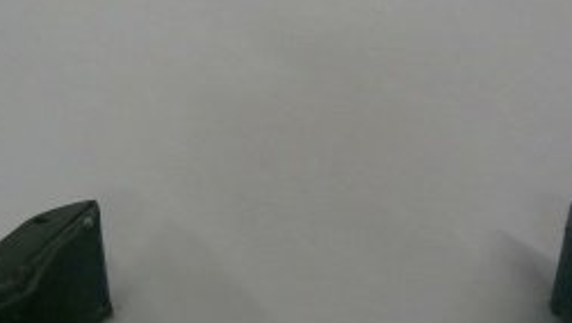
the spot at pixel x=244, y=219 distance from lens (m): 0.123
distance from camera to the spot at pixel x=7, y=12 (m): 0.152
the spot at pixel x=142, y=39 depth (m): 0.147
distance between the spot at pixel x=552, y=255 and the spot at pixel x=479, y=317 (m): 0.025
